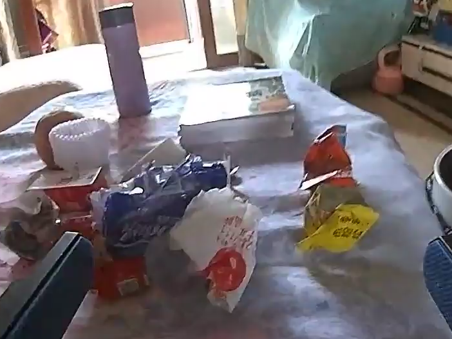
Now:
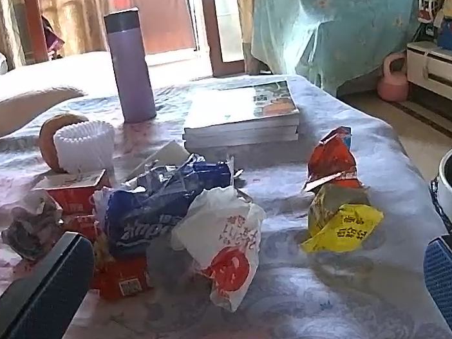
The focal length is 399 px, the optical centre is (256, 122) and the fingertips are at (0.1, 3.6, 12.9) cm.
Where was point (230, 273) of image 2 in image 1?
[228, 273]
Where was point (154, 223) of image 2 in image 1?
[151, 224]
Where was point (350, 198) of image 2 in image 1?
[346, 197]
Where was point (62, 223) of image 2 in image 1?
[60, 222]
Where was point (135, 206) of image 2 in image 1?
[133, 207]
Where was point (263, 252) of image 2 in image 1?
[260, 251]
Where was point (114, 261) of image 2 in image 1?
[113, 262]
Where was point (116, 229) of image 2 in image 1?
[115, 230]
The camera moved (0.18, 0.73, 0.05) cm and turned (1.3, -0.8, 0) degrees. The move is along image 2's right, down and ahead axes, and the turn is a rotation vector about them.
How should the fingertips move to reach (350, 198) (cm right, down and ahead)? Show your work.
In image 1: (346, 197)
Lens distortion: small
Without the rotation = (346, 197) rotated by (-1.3, 0.8, 0) degrees = (352, 207)
Shift in y = 207 - 198 = 9 px, too small to triangulate
Depth ≈ 27.6 cm
Right of the camera ≈ 6.7 cm
Down from the camera ≈ 5.4 cm
Offset = (right, down, depth) - fingertips = (6.7, 5.4, 27.6) - (0.1, 3.6, 12.9) = (6.6, 1.8, 14.7) cm
Between the fingers? no
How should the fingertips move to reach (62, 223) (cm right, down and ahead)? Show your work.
In image 1: (60, 222)
Lens distortion: too large to triangulate
Depth ≈ 32.0 cm
Right of the camera ≈ -17.4 cm
Down from the camera ≈ 9.1 cm
Offset = (right, down, depth) - fingertips = (-17.4, 9.1, 32.0) - (0.1, 3.6, 12.9) = (-17.5, 5.5, 19.1) cm
Between the fingers? no
